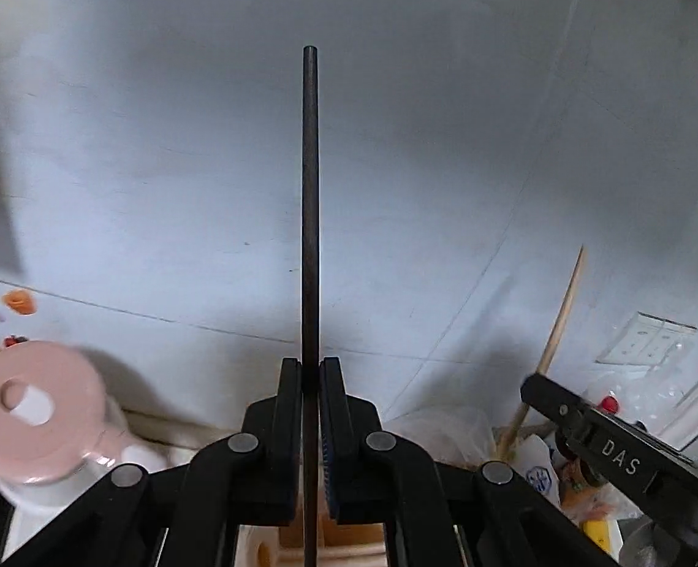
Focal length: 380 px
1. distance camera pixel (621, 203)
No need to be exact. Spell it out.
Twenty-six centimetres
2. Relative to pixel (142, 506), how far back does pixel (147, 87) sit? No need to be exact. Spell it out.
Twelve centimetres
3. pixel (164, 414) or pixel (446, 18) nearer to camera
Pixel (446, 18)
